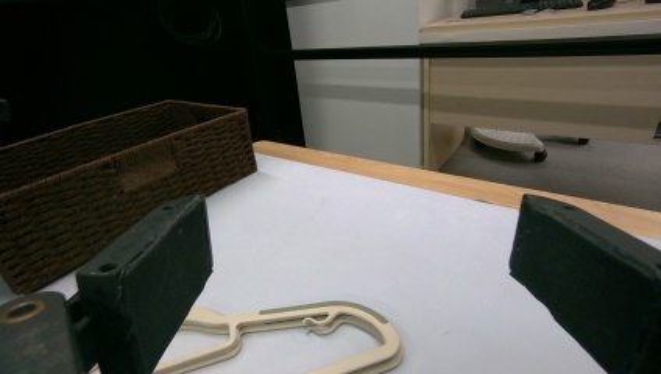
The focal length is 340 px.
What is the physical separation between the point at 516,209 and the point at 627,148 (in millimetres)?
1830

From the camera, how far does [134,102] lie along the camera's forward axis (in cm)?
119.6

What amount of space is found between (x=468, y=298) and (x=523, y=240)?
0.26 metres

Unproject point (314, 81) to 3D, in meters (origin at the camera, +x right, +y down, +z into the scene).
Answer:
(-0.082, -0.543, 1.753)

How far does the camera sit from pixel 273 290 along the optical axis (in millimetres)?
361

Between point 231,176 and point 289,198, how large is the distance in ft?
0.43

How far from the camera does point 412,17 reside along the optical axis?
130.7 cm

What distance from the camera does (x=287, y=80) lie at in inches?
66.57

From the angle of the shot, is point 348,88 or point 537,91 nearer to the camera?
point 537,91

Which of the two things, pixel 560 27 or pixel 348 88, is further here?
pixel 348 88

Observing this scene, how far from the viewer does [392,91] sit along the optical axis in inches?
61.03

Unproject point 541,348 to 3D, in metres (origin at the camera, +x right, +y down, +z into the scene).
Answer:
(0.168, 0.128, 0.266)

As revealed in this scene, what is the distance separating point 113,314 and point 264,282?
0.32 meters

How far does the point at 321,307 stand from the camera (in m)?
0.33

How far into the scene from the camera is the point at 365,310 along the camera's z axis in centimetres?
31.8

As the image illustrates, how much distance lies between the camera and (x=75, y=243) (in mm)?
424

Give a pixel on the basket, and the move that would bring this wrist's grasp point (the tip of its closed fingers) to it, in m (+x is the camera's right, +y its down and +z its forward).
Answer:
(117, 178), offset (-0.290, -0.018, 0.334)

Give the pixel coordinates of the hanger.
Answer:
(312,331)

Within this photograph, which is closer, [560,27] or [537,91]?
[560,27]
